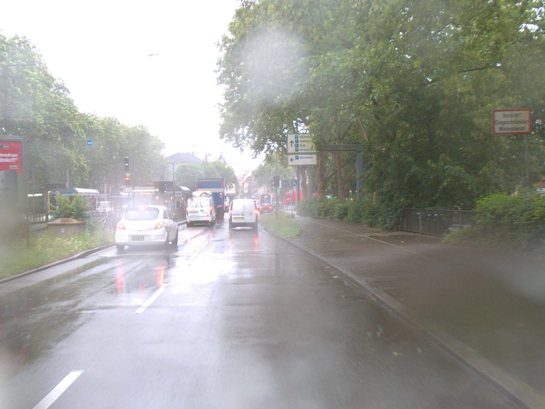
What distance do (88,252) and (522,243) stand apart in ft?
40.2

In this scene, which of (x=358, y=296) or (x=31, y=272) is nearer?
(x=358, y=296)

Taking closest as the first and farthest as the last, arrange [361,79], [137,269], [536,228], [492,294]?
[492,294], [536,228], [137,269], [361,79]

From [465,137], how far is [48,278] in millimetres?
18046

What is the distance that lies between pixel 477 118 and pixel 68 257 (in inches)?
633

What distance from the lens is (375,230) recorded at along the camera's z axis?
2708cm

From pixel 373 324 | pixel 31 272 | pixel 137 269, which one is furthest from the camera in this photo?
pixel 137 269

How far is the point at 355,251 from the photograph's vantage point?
17.0m

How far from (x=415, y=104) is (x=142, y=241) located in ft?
45.6

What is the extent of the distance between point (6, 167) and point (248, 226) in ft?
65.8

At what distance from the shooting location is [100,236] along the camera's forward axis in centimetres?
2111

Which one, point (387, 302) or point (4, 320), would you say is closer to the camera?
point (387, 302)

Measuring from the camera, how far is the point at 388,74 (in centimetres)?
2602

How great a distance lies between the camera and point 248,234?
112 feet

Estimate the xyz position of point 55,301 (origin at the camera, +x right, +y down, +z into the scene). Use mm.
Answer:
(-3473, 1478, 9220)

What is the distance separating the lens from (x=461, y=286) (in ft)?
32.9

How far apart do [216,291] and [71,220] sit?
45.3 ft

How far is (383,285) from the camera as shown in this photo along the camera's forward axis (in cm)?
1067

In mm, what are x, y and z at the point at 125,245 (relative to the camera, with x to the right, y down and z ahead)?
(-4685, 1235, 18395)

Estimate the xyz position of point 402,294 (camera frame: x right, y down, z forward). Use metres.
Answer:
(2.11, 1.39, 9.49)

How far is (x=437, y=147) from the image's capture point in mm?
24540

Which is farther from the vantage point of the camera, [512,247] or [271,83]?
[271,83]

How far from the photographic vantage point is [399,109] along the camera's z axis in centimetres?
2340
